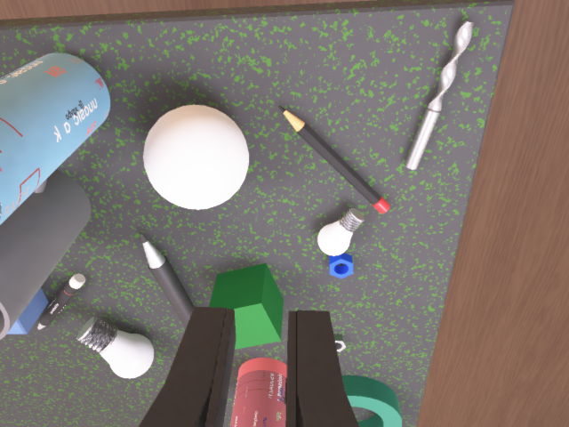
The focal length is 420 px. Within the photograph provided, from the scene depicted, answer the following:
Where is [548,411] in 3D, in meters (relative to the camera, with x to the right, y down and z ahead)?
(1.115, 0.837, 1.785)

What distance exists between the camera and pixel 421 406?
180.9cm

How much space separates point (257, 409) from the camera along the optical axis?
39.8cm

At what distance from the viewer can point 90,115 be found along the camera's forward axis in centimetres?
25.8

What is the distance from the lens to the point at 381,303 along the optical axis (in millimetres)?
391

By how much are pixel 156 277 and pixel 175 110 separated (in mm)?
163

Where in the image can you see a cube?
[251, 304]

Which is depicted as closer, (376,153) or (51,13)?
(376,153)

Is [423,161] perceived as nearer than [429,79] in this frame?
No

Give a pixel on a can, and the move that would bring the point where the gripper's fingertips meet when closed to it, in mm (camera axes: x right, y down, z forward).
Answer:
(45,121), offset (-116, -79, 96)

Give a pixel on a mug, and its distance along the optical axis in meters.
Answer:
(37,241), 0.278 meters

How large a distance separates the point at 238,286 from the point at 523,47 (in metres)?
0.953

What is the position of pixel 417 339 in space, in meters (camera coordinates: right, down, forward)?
(0.131, 0.124, 0.417)

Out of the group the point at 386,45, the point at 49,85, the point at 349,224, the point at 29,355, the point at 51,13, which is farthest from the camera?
the point at 51,13

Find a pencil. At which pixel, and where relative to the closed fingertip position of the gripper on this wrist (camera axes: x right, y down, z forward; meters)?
[337, 162], offset (0.044, -0.068, 0.178)

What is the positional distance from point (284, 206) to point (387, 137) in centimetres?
9.5

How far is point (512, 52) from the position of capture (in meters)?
0.973

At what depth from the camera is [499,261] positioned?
133.1 cm

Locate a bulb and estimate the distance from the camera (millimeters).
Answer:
[340,233], 321 millimeters

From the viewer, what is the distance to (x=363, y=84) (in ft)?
0.904

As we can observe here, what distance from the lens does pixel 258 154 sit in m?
0.308

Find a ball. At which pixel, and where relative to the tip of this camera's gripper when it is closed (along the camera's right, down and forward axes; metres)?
(196,157), offset (-0.044, -0.064, 0.121)

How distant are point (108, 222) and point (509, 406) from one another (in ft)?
6.474
